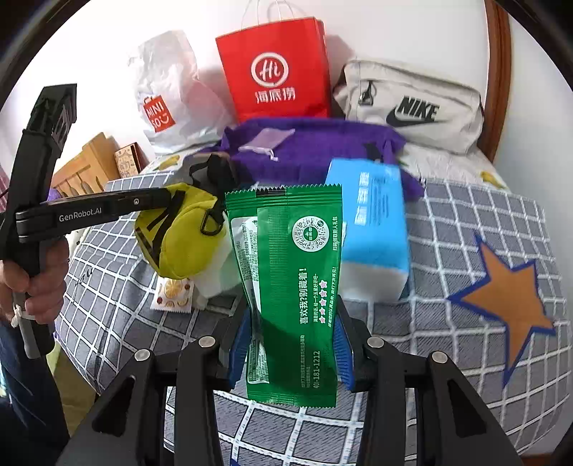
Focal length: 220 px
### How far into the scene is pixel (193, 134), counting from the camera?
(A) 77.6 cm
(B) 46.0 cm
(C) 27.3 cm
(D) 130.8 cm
B

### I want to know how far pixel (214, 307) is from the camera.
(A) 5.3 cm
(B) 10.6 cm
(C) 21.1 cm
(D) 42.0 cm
C

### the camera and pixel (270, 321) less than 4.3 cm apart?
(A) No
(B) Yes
A

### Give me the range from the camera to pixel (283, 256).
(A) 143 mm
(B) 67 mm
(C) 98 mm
C

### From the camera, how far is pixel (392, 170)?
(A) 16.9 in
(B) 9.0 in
B

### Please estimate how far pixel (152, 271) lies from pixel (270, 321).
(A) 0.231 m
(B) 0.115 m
A

